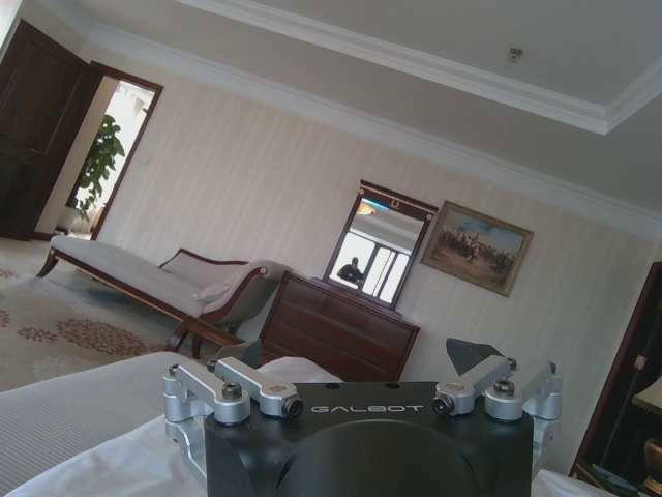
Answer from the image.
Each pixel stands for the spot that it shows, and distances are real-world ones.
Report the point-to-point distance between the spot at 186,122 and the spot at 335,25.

Approximately 1.99 meters.

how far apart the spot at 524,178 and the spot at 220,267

Approximately 2.82 meters.

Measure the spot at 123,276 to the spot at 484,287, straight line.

Approximately 2.98 meters.

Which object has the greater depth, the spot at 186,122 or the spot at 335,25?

The spot at 186,122.

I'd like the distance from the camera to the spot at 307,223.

Approximately 3.80 meters.

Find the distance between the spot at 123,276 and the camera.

Approximately 3.23 meters.

